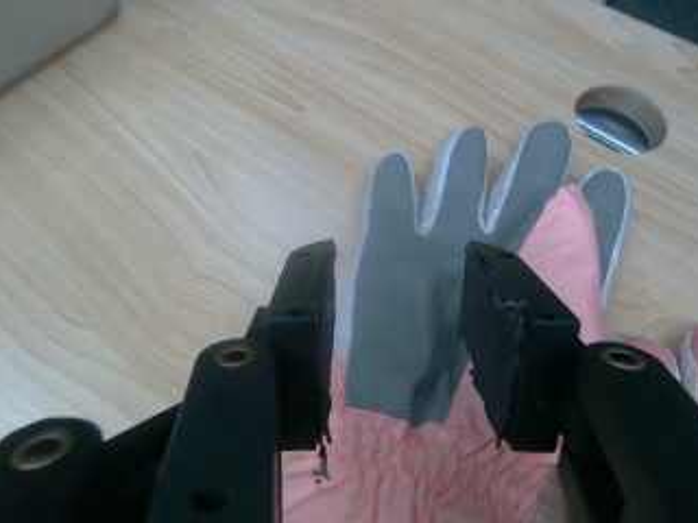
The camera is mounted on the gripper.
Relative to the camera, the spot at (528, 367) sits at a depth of 73 mm.
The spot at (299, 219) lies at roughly 229 mm from the camera.
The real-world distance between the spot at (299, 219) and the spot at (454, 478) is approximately 135 mm.
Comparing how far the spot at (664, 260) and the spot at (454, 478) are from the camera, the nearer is the spot at (454, 478).
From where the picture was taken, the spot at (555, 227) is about 173 mm away.
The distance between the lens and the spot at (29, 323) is 204 mm.
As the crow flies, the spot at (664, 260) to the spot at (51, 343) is 277 mm.
